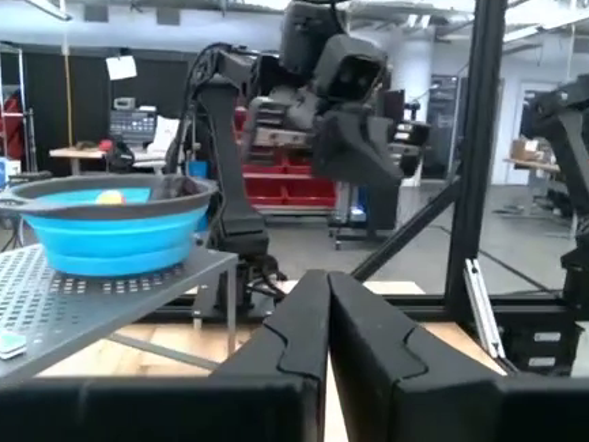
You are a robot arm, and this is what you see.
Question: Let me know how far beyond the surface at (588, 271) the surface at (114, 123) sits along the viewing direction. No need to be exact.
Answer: Approximately 3426 mm

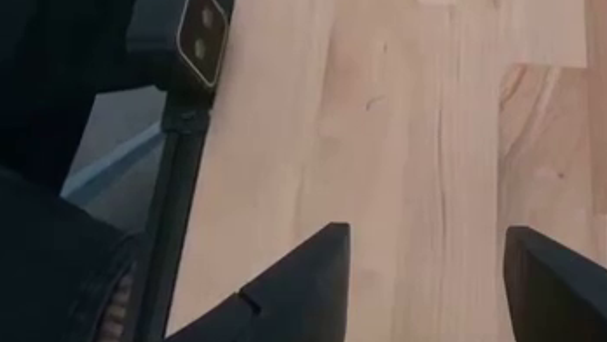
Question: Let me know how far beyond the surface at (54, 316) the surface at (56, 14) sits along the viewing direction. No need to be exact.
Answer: Approximately 117 mm

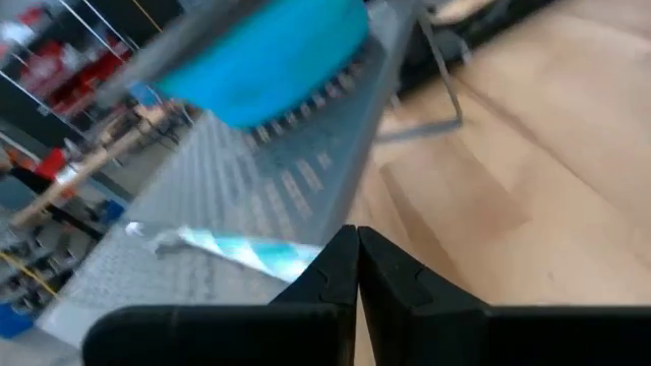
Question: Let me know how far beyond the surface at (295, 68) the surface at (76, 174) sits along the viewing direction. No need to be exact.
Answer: Approximately 1632 mm

